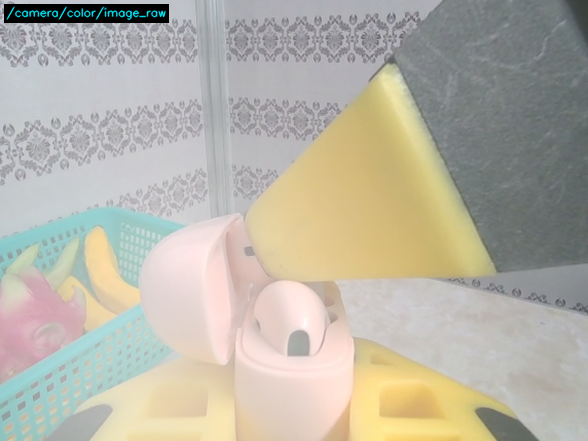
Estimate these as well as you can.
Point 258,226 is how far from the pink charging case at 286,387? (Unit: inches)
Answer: 1.1
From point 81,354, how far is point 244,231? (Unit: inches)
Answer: 12.4
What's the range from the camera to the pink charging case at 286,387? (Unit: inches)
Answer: 2.5
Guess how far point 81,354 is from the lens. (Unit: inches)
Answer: 12.8
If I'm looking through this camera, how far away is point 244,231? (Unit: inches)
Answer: 3.1
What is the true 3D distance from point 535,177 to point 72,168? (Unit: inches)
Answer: 24.2
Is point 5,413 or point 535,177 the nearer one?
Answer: point 535,177
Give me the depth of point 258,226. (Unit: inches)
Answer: 2.9
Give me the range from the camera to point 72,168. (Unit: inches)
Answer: 22.1
